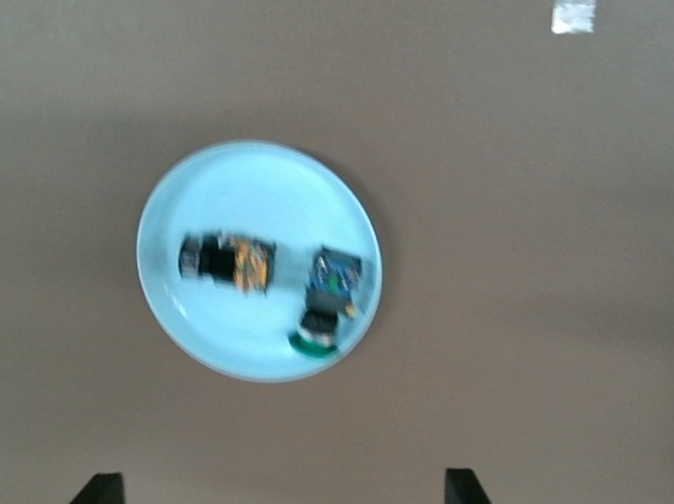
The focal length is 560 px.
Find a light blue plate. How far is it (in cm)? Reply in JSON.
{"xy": [258, 189], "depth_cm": 40.9}
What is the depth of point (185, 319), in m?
0.449
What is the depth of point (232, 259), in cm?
39.9
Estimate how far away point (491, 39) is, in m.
0.360
